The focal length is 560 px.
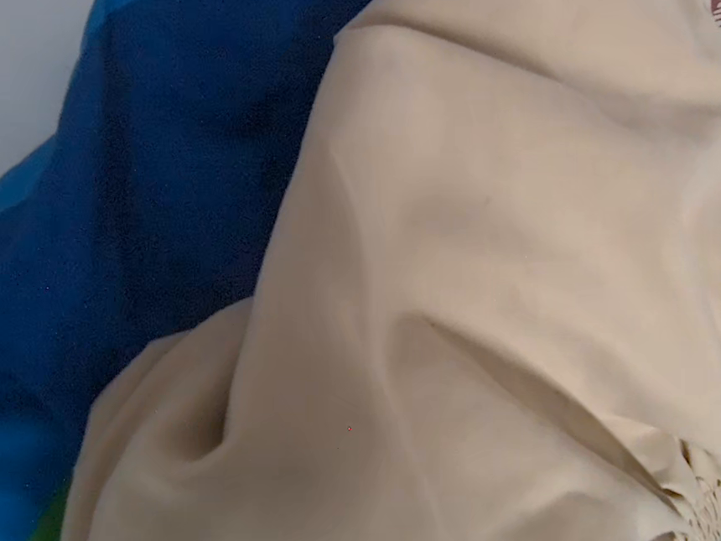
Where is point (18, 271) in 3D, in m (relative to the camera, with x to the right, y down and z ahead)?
(-0.076, 0.000, 0.124)

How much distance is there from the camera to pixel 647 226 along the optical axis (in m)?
0.164

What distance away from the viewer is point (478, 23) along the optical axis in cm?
15.8

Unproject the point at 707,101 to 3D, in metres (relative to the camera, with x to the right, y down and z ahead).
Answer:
(0.109, -0.049, 0.181)

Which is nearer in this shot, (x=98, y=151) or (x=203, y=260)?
(x=98, y=151)

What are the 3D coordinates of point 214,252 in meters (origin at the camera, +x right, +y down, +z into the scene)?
(-0.043, -0.005, 0.166)

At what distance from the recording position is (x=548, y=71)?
16.3cm

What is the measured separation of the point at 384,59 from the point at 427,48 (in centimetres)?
1.3

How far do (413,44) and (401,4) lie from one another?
1.5 cm

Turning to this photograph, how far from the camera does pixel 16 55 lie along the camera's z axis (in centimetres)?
15.9

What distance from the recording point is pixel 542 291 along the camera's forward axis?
15.1 centimetres

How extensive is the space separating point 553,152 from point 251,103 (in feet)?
0.294

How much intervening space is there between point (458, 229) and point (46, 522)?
4.78 inches

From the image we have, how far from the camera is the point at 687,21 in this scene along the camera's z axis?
0.591 feet

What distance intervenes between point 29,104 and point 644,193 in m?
0.176

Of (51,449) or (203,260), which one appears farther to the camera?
(203,260)

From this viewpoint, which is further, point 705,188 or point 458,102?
point 705,188

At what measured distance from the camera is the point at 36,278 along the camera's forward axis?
0.126 meters

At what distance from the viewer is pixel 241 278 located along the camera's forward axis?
0.555 ft

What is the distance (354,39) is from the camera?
0.481 ft

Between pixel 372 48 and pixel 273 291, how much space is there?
0.062 metres
